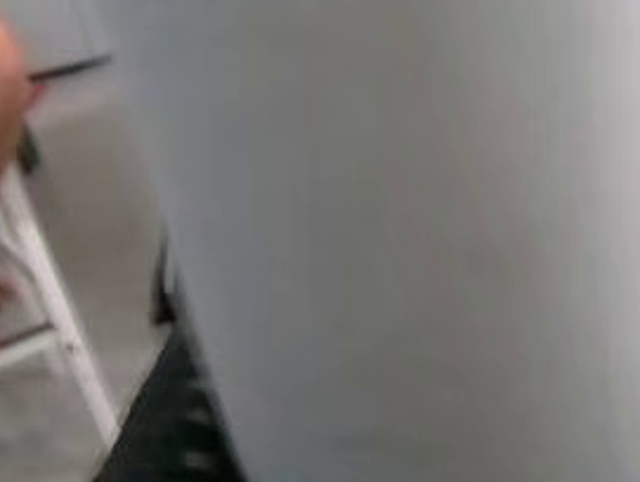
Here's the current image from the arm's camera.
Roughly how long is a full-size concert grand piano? About 2.7 metres
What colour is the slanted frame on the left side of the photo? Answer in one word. White
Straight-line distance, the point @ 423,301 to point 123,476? 2.6 cm
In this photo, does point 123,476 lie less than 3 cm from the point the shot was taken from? nope
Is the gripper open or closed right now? I can't tell, because no gripper fingers can be clearly made out in this photo.
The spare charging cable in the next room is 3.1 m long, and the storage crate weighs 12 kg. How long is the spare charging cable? The spare charging cable is 3.1 m long.
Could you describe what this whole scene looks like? A large, smooth grey surface fills most of the view, and the picture is quite blurry. On the left there is a slanted pale frame in front of a greyish floor, with something skin-coloured at the very edge. A dark shape with a few lighter marks sits near the bottom.
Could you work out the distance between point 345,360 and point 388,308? 0.4 cm
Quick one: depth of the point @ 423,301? 5.3 cm
